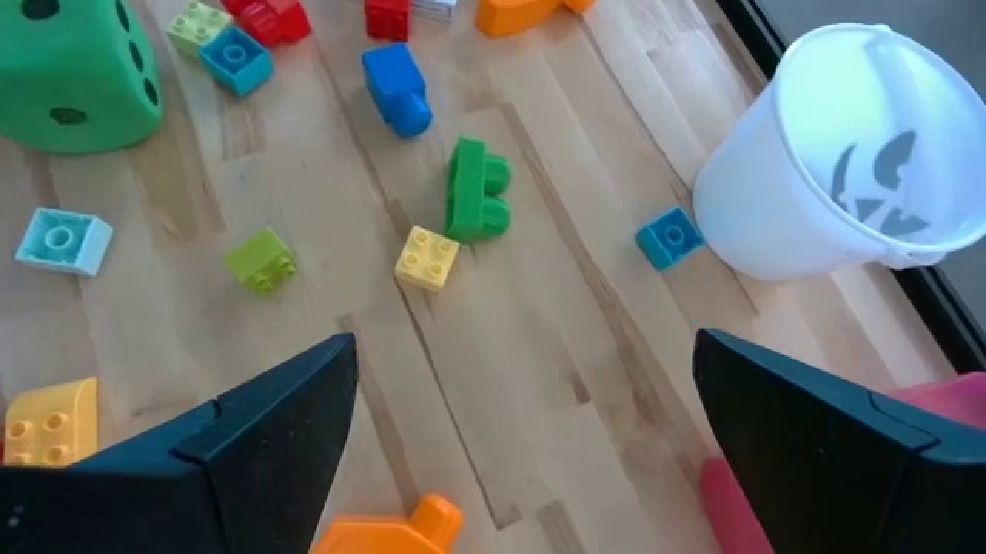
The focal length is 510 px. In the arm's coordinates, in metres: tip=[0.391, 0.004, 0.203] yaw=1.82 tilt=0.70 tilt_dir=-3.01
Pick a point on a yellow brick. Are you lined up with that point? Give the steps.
Yellow brick: at (429, 253)
Going straight down, the gripper lands at: (476, 420)
Error right in the image ≈ -0.033 m
Error up in the image ≈ 0.099 m
Image right, in the arm's axes = (cos(yaw), sin(yaw)) = (cos(1.82), sin(1.82)) = (-0.247, 0.969)
Image up, in the arm's axes = (-sin(yaw), cos(yaw)) = (-0.969, -0.247)
Move = error right * image right + error up * image up = -0.033 * (-0.247, 0.969) + 0.099 * (-0.969, -0.247) = (-0.088, -0.056) m
New position = tip + move = (0.391, 0.004) + (-0.088, -0.056) = (0.303, -0.052) m
Distance to move = sqrt((-0.088)^2 + (-0.056)^2) = 0.104 m
Lined up (within 0.02 m)? 0.104 >= 0.02, so no
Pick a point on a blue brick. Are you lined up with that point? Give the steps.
Blue brick: at (669, 239)
Going straight down, the gripper lands at: (476, 420)
Error right in the image ≈ 0.129 m
Error up in the image ≈ 0.119 m
Image right, in the arm's axes = (cos(yaw), sin(yaw)) = (cos(1.82), sin(1.82)) = (-0.247, 0.969)
Image up, in the arm's axes = (-sin(yaw), cos(yaw)) = (-0.969, -0.247)
Move = error right * image right + error up * image up = 0.129 * (-0.247, 0.969) + 0.119 * (-0.969, -0.247) = (-0.147, 0.096) m
New position = tip + move = (0.391, 0.004) + (-0.147, 0.096) = (0.244, 0.100) m
Distance to move = sqrt((-0.147)^2 + 0.096^2) = 0.176 m
Lined up (within 0.02 m)? 0.176 >= 0.02, so no
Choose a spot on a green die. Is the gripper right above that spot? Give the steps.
Green die: at (80, 91)
Going straight down, the gripper lands at: (476, 420)
Error right in the image ≈ -0.227 m
Error up in the image ≈ 0.169 m
Image right, in the arm's axes = (cos(yaw), sin(yaw)) = (cos(1.82), sin(1.82)) = (-0.247, 0.969)
Image up, in the arm's axes = (-sin(yaw), cos(yaw)) = (-0.969, -0.247)
Move = error right * image right + error up * image up = -0.227 * (-0.247, 0.969) + 0.169 * (-0.969, -0.247) = (-0.108, -0.262) m
New position = tip + move = (0.391, 0.004) + (-0.108, -0.262) = (0.283, -0.258) m
Distance to move = sqrt((-0.108)^2 + (-0.262)^2) = 0.283 m
Lined up (within 0.02 m)? 0.283 >= 0.02, so no
